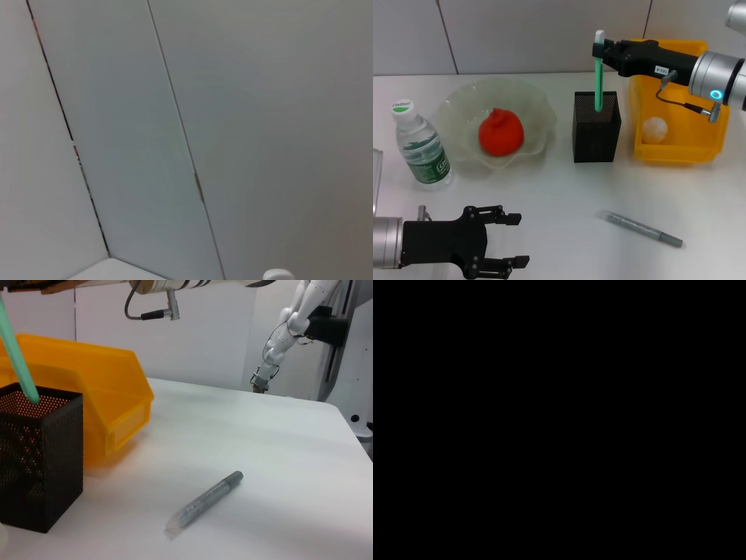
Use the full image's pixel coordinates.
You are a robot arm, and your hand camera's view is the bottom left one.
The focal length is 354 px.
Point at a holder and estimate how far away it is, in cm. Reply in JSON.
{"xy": [35, 461], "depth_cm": 28.7}
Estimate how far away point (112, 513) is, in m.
0.347
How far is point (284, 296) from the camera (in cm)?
230.1
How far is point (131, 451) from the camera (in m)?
0.471
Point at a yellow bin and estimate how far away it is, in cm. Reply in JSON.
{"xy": [98, 391], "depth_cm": 50.9}
